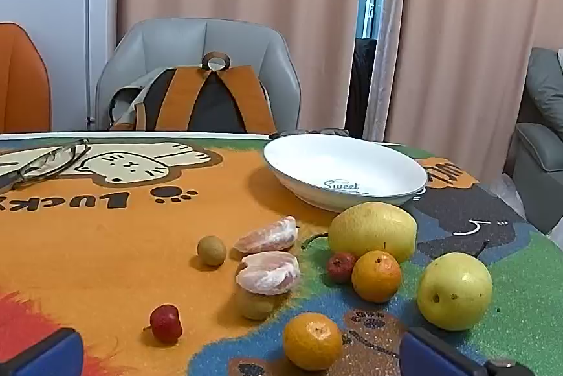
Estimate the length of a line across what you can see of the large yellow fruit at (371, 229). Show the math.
Physical span ≈ 7.7 cm
Edge pixels: (330, 224), (415, 235)
Apparent span = √((415 − 330)² + (235 − 224)²) = 86 px
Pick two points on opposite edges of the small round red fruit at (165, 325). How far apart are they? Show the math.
Physical span ≈ 2.8 cm
Edge pixels: (161, 305), (169, 344)
Apparent span = √((169 − 161)² + (344 − 305)²) = 40 px
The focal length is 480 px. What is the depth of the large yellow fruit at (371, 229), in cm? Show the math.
Distance from the camera = focal length × physical span / apparent span = 480 × 7.7 / 86 = 43.0 cm
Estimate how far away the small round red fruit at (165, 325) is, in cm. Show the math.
Distance from the camera = focal length × physical span / apparent span = 480 × 2.8 / 40 = 33.6 cm
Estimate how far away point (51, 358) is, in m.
0.115
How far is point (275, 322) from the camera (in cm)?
35.6
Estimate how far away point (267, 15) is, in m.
1.674
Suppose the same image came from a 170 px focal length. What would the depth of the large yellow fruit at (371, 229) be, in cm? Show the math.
Distance from the camera = focal length × physical span / apparent span = 170 × 7.7 / 86 = 15.2 cm
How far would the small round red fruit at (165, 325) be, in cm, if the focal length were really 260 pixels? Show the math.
Distance from the camera = focal length × physical span / apparent span = 260 × 2.8 / 40 = 18.2 cm
